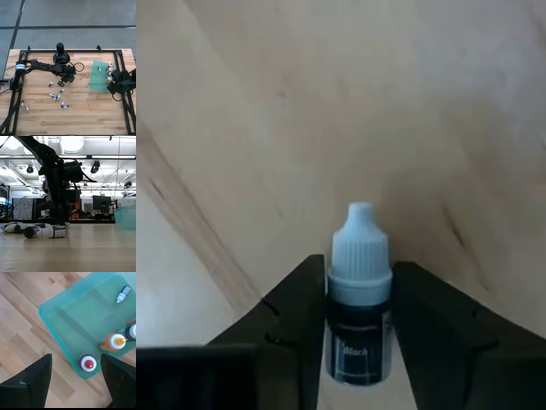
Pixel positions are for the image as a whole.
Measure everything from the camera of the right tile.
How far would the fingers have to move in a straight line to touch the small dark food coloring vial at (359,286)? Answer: 1.9 cm
